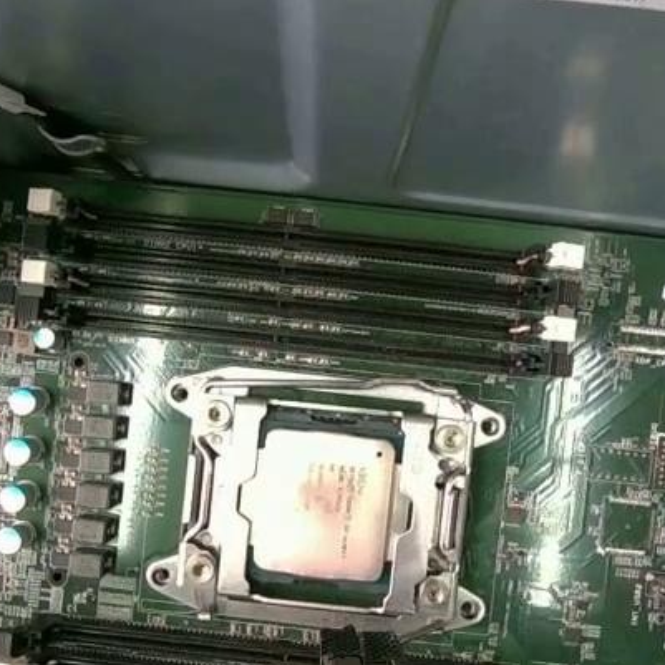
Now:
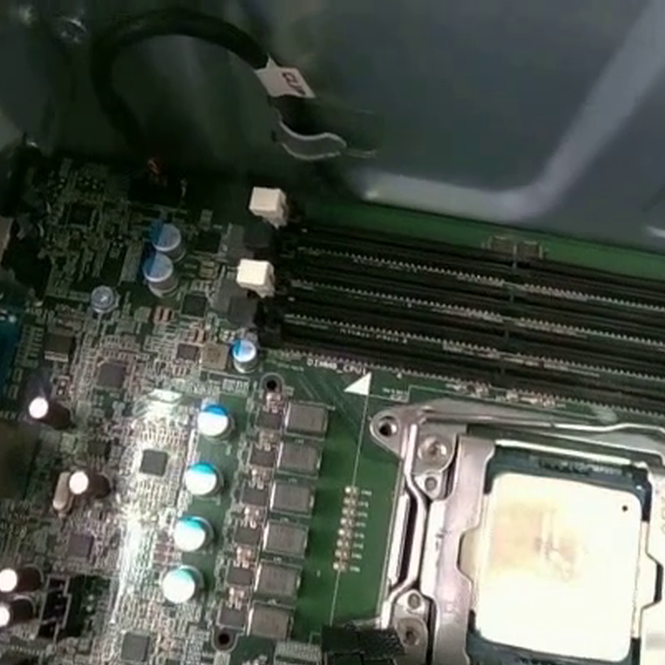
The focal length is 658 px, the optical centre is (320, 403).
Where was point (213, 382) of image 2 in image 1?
[27, 363]
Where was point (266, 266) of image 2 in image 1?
[44, 264]
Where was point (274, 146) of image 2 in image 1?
[48, 144]
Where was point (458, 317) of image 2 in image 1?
[238, 290]
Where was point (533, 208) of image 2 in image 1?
[299, 179]
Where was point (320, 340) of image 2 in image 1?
[117, 320]
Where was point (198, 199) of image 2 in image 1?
out of view
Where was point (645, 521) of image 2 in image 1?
[399, 464]
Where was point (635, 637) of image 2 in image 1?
[388, 560]
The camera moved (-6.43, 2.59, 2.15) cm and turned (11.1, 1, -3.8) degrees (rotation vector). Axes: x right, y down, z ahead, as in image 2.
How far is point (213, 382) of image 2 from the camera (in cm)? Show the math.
Match in image 1: (27, 363)
Lens distortion: small
Corrected for the turn = (27, 363) rotated by (-11.1, -1, 3.8) degrees = (11, 471)
Shift in x = 11 - 213 = -202 px
Pixels from centre = 11 - 320 = -309 px
Depth = (focal length * move right - pixels from centre * move ahead) / shift = (658 * (-6.43) - (-309) * 2.15) / (-202) = (-4230.94 - (-664.35)) / (-202) = -3566.59 / (-202) = 17.7 cm
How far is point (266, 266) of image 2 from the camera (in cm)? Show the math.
Match in image 1: (44, 264)
Lens distortion: small
Corrected for the turn = (44, 264) rotated by (-11.1, -1, 3.8) degrees = (43, 375)
Shift in x = 43 - 266 = -223 px
Pixels from centre = 43 - 320 = -277 px
Depth = (focal length * move right - pixels from centre * move ahead) / shift = (658 * (-6.43) - (-277) * 2.15) / (-223) = (-4230.94 - (-595.55)) / (-223) = -3635.39 / (-223) = 16.3 cm
